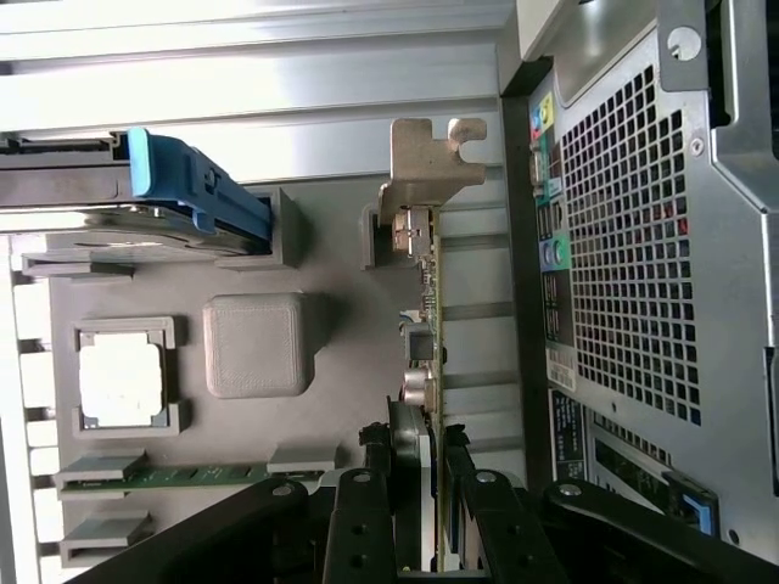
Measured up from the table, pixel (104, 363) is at 1.7 cm.
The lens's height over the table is 27.5 cm.
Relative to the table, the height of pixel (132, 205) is 15.2 cm.
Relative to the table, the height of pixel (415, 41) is 0.0 cm.
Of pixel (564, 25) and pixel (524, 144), pixel (564, 25) is higher.
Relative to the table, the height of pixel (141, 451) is 0.0 cm.
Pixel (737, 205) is 16.0 cm above the table.
